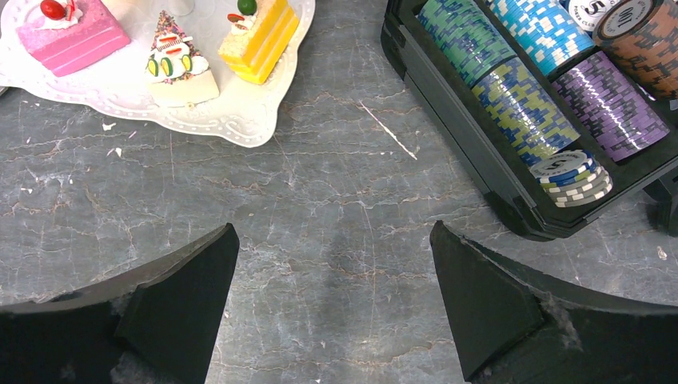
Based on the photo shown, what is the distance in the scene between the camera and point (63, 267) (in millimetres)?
256

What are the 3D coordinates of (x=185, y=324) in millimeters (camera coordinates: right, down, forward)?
(-43, 37, 98)

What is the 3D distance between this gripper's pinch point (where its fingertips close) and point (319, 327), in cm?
12.7

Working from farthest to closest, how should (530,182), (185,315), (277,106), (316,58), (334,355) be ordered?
(316,58) > (277,106) > (334,355) > (530,182) > (185,315)

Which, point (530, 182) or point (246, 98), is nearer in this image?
point (530, 182)

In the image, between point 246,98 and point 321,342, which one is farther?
point 246,98

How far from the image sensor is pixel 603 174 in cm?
21.1

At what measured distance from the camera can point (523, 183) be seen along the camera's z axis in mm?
221

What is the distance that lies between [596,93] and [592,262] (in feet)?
0.414

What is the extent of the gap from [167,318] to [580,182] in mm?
232

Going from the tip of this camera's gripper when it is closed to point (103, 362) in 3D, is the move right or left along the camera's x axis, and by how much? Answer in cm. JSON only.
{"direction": "left", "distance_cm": 4.3}

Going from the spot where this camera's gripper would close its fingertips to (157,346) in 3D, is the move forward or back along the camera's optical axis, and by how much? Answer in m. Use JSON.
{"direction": "back", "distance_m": 0.066}

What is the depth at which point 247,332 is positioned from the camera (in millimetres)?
247

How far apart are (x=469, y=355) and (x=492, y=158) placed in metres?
0.156

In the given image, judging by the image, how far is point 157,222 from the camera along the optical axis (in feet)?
0.870

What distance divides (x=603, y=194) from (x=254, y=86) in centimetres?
25.8

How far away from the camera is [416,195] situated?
0.893 ft

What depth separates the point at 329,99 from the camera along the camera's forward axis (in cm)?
29.1

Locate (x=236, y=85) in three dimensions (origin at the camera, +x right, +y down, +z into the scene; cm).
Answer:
(-8.4, -9.0, 28.6)

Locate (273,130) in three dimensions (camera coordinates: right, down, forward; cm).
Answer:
(-4.7, -4.7, 25.7)

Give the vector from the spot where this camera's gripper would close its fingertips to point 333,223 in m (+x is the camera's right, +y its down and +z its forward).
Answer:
(-0.002, 0.007, 0.117)

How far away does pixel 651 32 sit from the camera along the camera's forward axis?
20.9 centimetres

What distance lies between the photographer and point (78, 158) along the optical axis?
27.7 centimetres

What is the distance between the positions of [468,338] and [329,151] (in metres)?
0.195

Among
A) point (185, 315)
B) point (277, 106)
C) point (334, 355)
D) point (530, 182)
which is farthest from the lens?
point (277, 106)

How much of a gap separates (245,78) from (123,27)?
5.06 inches

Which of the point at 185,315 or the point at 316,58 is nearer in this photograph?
the point at 185,315
